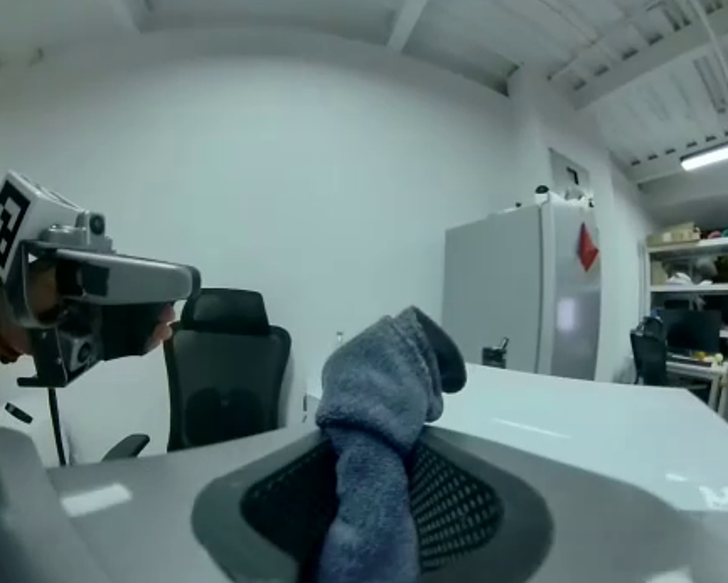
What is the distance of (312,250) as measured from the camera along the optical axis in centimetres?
113.3

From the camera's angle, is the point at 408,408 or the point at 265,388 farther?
the point at 265,388

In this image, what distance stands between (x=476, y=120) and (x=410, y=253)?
1.048 metres

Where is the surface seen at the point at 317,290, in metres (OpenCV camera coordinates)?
(-0.209, -0.004, 1.134)

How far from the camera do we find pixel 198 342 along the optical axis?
3.031 ft

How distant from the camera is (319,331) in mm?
1131

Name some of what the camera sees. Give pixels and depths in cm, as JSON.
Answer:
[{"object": "cloth", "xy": [381, 460], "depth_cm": 7.6}]

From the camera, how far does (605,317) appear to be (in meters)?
1.339

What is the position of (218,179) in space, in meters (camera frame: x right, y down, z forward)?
(-0.673, -0.516, 1.040)

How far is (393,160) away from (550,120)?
1187 millimetres

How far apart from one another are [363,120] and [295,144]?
38.2 centimetres

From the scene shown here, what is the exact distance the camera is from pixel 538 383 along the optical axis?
1.034 feet

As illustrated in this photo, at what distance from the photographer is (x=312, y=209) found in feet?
3.732

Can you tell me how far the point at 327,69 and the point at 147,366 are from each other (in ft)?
5.771

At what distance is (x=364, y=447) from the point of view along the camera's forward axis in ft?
0.254

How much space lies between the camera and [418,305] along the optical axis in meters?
1.241

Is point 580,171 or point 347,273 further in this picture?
point 580,171
